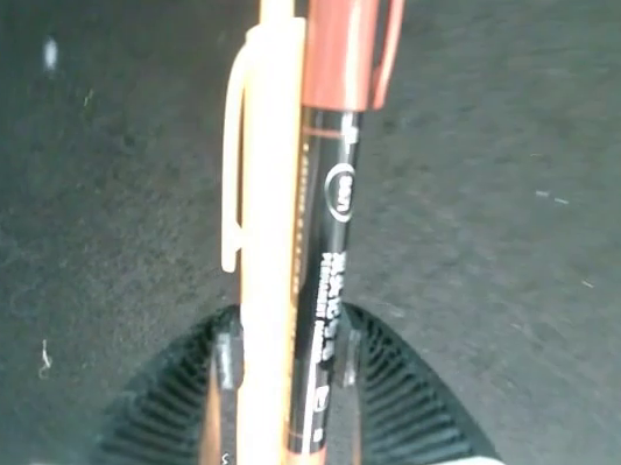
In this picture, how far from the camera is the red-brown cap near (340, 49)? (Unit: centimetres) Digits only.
10.4
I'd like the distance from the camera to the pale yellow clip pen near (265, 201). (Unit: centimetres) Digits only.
11.7
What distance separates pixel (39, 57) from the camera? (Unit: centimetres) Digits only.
17.1
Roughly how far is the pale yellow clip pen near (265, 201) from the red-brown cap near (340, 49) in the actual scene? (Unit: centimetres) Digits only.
3.5
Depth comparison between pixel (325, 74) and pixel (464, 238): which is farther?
pixel (464, 238)
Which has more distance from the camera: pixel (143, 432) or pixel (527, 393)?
pixel (527, 393)
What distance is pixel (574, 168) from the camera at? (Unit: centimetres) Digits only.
19.6
